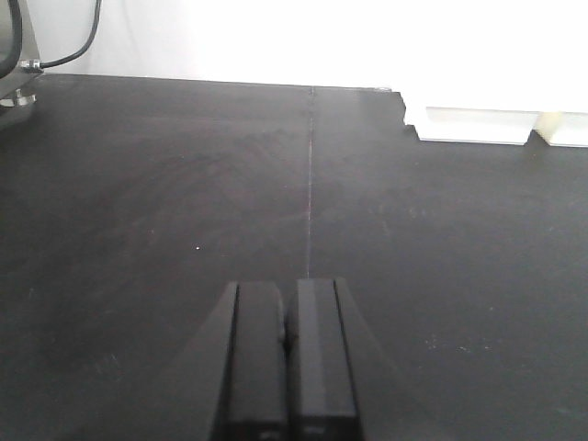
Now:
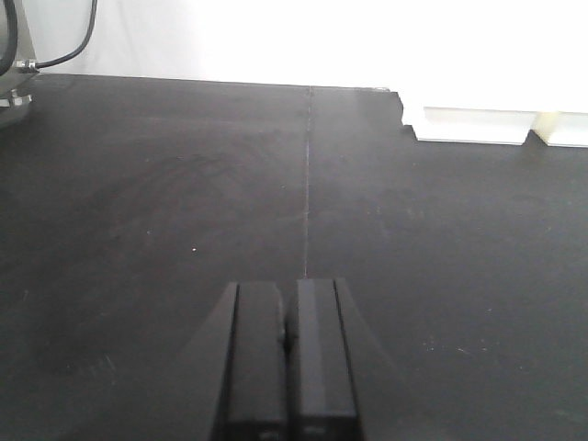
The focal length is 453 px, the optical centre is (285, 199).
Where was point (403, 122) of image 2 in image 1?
[405, 122]
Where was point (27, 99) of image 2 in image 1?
[31, 99]
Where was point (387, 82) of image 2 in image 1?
[388, 82]
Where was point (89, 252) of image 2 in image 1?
[93, 250]
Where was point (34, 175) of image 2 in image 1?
[38, 174]
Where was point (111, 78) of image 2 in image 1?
[114, 78]
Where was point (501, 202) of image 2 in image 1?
[503, 202]
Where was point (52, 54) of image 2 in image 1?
[56, 54]
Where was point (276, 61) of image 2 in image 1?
[278, 61]
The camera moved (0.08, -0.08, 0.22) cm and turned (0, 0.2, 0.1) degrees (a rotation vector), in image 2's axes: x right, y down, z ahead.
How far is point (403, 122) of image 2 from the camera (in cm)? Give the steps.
In image 1: (405, 122)
Lens distortion: small
With the camera's turn undone = (405, 122) rotated by (0, -0.2, -0.1) degrees = (403, 122)
Parallax in x = 403 − 403 = 0 px, too small to triangulate
Estimated depth ≈ 60.7 cm
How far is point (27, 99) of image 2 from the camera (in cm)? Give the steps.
In image 1: (31, 99)
Lens distortion: small
With the camera's turn undone = (31, 99) rotated by (0, -0.2, -0.1) degrees = (29, 99)
Parallax in x = 29 − 27 = 2 px, too small to triangulate
Estimated depth ≈ 63.9 cm
